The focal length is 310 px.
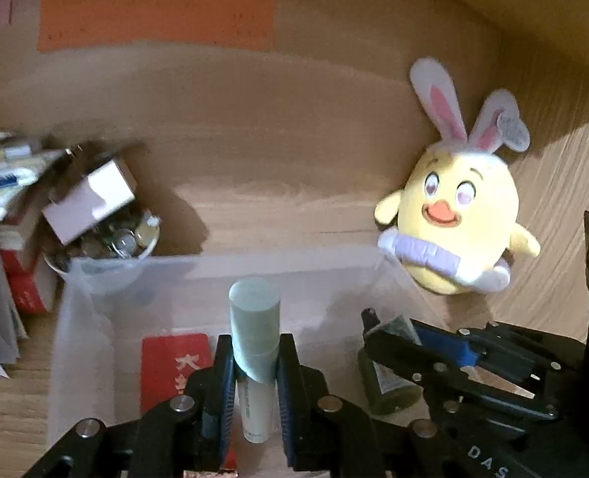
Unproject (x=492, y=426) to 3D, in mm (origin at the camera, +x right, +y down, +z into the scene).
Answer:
(81, 69, 86)

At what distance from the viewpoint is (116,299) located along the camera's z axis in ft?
0.66

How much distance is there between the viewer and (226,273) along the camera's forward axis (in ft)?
0.72

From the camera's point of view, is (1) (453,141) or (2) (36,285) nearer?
(2) (36,285)

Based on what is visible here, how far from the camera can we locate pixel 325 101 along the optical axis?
302 mm

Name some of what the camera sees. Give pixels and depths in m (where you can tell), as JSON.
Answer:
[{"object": "small cardboard box", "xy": [89, 203], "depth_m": 0.195}, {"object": "pale green tube", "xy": [255, 339], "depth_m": 0.093}, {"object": "red packet", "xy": [172, 369], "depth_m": 0.197}, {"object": "clear plastic bin", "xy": [76, 324]}]

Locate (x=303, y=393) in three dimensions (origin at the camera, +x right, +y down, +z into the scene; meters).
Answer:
(0.004, 0.044, 0.081)

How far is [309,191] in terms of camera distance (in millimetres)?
364

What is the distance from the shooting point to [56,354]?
0.375 ft

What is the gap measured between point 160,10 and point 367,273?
11.85 inches

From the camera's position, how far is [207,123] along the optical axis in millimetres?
271

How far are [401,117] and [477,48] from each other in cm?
17.0

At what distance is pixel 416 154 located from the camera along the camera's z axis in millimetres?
387

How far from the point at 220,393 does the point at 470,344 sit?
0.462 ft

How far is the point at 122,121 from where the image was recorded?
0.767ft

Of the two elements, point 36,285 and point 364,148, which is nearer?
point 36,285

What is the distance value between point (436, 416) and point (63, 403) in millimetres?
169

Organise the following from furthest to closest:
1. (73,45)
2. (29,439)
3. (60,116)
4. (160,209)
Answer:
(160,209) > (60,116) > (73,45) > (29,439)
